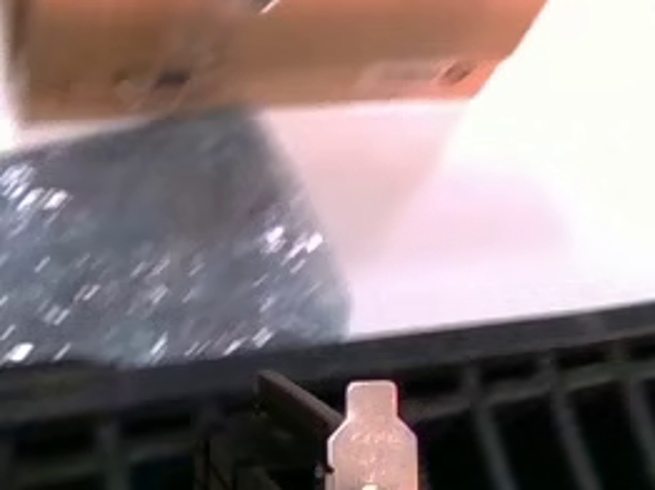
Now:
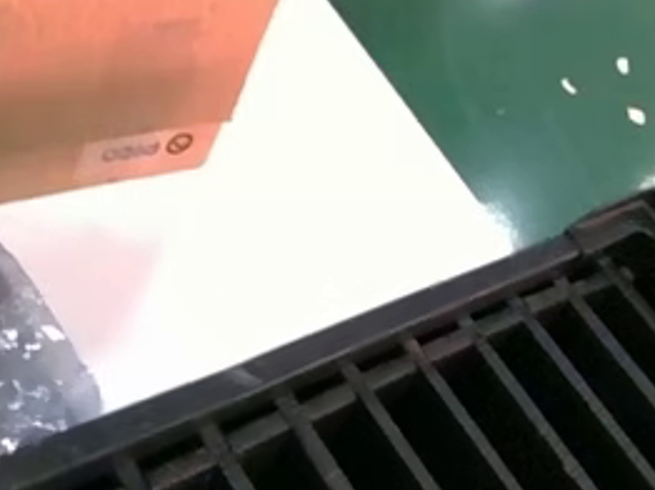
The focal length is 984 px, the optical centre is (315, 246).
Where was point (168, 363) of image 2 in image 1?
[413, 287]
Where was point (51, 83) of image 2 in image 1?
[349, 5]
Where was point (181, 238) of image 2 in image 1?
[443, 167]
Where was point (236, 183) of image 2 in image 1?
[505, 119]
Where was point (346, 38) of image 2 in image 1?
out of view
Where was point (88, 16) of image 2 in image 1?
out of view
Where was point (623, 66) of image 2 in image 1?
out of view
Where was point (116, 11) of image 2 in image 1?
out of view
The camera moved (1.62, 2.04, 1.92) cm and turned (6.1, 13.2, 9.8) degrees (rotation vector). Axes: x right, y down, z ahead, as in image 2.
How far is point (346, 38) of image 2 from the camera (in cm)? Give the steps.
Match in image 1: out of view, so can't triangulate
Estimated depth ≈ 82.4 cm
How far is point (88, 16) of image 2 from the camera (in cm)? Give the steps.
Match in image 1: out of view, so can't triangulate
Estimated depth ≈ 49.7 cm
